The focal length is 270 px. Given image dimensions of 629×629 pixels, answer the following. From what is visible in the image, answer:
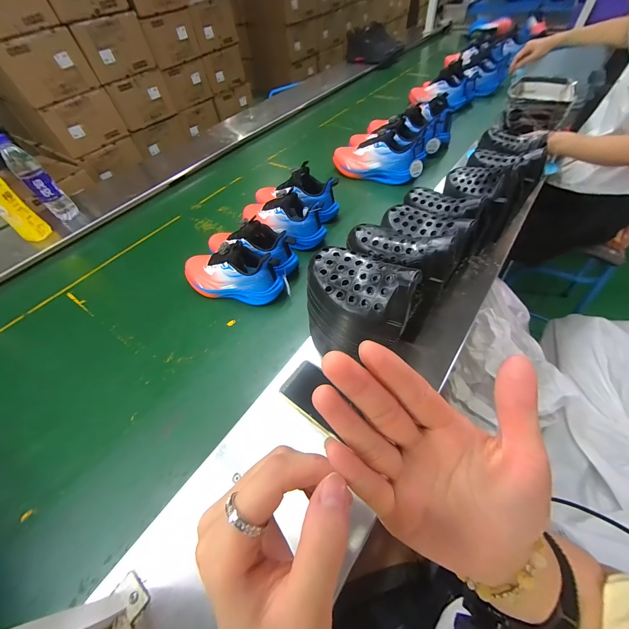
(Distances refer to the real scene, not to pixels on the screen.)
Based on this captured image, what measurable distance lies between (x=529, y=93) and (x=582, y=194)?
455mm

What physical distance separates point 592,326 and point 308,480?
1136mm

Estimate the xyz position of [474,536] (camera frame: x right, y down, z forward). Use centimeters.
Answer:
(8.8, 12.2, 14.9)

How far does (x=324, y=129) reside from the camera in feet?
3.953

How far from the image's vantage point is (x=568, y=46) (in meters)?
0.974

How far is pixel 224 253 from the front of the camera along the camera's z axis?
56.1 centimetres

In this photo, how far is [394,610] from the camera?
0.368 metres

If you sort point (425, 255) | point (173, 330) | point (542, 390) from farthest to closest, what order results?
point (542, 390) > point (173, 330) > point (425, 255)

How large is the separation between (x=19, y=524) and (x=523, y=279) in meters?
2.038

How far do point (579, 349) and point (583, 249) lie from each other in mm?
359

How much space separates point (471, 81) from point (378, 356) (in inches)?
62.67

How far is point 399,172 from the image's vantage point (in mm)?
839

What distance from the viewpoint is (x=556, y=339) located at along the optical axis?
0.921 meters

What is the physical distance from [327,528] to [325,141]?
1326 mm

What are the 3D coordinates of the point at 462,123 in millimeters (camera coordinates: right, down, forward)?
(613, -793, 1128)

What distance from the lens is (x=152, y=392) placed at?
0.510m

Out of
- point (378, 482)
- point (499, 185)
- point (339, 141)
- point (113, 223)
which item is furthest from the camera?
point (339, 141)

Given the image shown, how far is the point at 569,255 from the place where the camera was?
968 millimetres

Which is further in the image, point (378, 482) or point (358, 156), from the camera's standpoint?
point (358, 156)

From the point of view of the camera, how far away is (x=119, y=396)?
1.636ft

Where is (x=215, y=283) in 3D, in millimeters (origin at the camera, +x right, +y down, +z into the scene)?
(-220, -68, 606)

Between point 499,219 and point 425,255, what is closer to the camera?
point 425,255

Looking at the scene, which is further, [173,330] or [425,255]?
[173,330]
